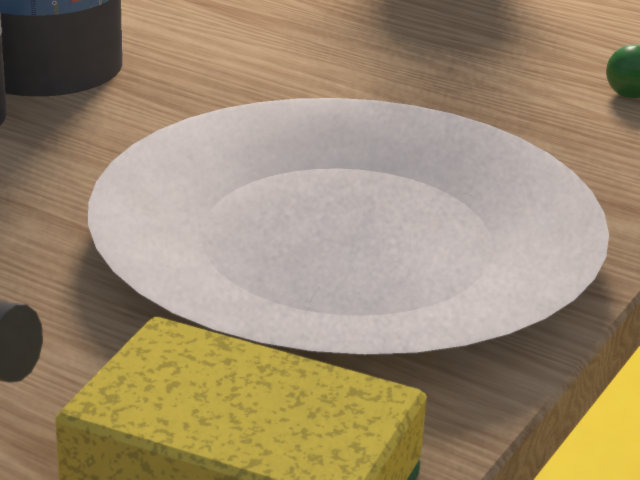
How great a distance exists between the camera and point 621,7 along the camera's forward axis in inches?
33.23

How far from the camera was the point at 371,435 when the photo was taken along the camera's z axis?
451 millimetres

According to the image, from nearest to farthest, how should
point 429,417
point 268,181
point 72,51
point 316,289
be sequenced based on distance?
point 429,417 < point 316,289 < point 268,181 < point 72,51

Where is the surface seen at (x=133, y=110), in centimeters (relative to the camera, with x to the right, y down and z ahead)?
(-8.5, -5.9, 70.7)

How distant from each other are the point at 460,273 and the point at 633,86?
0.190 m

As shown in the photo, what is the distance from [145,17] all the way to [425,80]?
0.513 ft

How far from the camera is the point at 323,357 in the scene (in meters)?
0.541

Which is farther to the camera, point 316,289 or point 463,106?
point 463,106

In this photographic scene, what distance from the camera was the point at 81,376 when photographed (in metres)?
0.526

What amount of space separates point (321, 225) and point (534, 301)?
0.102 m

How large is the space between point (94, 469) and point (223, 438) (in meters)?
0.041

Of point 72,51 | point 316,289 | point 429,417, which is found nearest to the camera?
point 429,417

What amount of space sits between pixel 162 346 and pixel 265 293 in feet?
0.290

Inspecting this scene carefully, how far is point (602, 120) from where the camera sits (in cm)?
71.8

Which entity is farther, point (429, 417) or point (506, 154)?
point (506, 154)

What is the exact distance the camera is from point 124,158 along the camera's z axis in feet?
2.063

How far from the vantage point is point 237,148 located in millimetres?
654

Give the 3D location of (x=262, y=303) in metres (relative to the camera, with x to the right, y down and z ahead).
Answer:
(-0.021, 0.023, 0.558)

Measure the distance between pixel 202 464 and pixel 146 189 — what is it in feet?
0.653

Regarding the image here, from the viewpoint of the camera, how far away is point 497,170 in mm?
645

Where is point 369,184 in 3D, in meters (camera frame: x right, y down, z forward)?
(0.021, -0.023, 0.646)

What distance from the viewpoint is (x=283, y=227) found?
2.005ft
